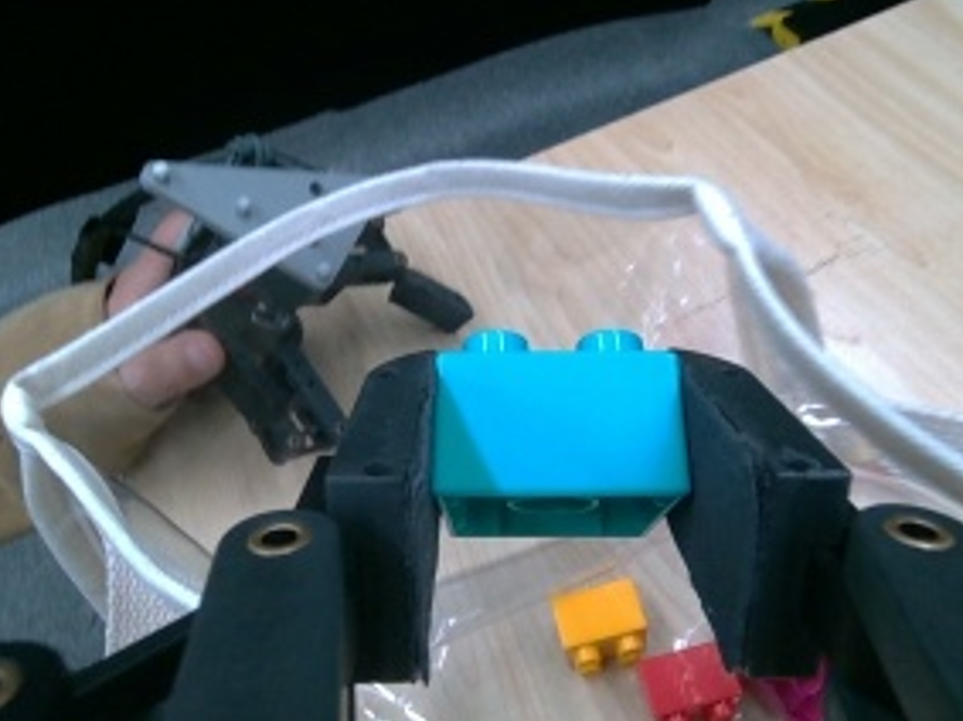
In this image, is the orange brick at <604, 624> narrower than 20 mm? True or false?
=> False
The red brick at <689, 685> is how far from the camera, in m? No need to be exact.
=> 0.25 m
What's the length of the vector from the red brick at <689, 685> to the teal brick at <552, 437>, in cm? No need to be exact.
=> 20 cm
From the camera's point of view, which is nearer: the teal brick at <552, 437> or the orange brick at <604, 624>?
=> The teal brick
